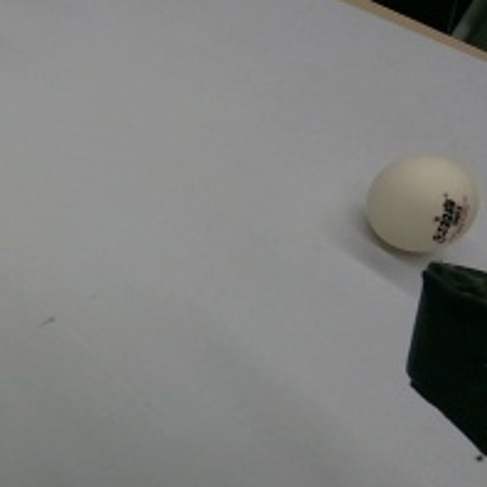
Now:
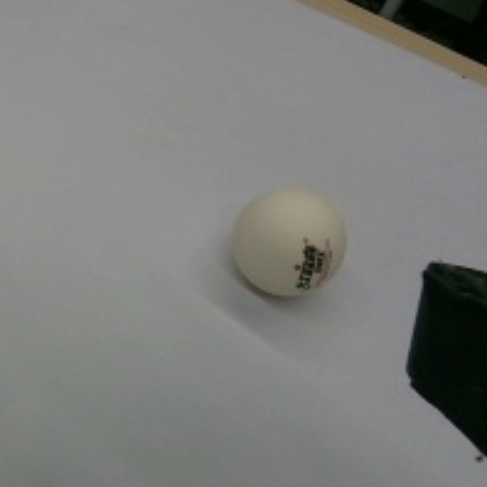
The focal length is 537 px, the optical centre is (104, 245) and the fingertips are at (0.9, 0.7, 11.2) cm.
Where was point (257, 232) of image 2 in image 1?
[393, 191]
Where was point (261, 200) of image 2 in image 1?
[396, 166]
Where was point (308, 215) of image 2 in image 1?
[444, 176]
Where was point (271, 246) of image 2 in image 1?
[409, 202]
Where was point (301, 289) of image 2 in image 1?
[437, 241]
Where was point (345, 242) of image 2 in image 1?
[478, 199]
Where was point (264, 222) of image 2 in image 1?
[401, 183]
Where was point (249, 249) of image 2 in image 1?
[384, 208]
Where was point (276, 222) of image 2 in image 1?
[413, 183]
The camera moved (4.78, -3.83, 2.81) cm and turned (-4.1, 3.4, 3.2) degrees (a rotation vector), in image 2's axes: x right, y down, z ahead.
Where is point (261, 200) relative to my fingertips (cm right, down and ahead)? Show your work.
Same point in image 1: (396, 166)
Lens distortion: small
Without the rotation = (396, 166) rotated by (4.1, -3.4, -3.2) degrees = (354, 114)
Shift in x = 354 - 261 = 93 px
Pixels from centre = 354 - 104 = 250 px
Depth = (focal length * move right - pixels from centre * move ahead) / shift = (537 * 4.78 - 250 * 2.81) / 93 = (2566.86 - 702.5) / 93 = 1864.36 / 93 = 20.0 cm
Right of the camera = (x - centre x) * depth / focal length = (261 - 104) * 20.0 / 537 = 5.8 cm
Down from the camera = (y - centre y) * depth / focal length = (200 - 245) * 20.0 / 537 = -1.7 cm
Offset = (right, down, depth) - fingertips = (5.8, -1.7, 20.0) - (0.9, 0.7, 11.2) = (4.9, -2.4, 8.8) cm
Between the fingers? no
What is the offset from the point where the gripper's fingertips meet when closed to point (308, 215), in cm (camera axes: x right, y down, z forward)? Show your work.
Same point in image 1: (444, 176)
Lens distortion: small
Without the rotation = (444, 176) rotated by (4.1, -3.4, -3.2) degrees = (400, 122)
Shift in y = 122 - 215 = -93 px
Pixels from centre = 122 - 245 = -123 px
Depth = (focal length * move down - pixels from centre * move ahead) / shift = (537 * (-3.83) - (-123) * 2.81) / (-93) = (-2056.71 - (-345.63)) / (-93) = -1711.08 / (-93) = 18.4 cm
Right of the camera = (x - centre x) * depth / focal length = (308 - 104) * 18.4 / 537 = 7.0 cm
Down from the camera = (y - centre y) * depth / focal length = (215 - 245) * 18.4 / 537 = -1.0 cm
Offset = (right, down, depth) - fingertips = (7.0, -1.0, 18.4) - (0.9, 0.7, 11.2) = (6.1, -1.7, 7.2) cm
Between the fingers? no
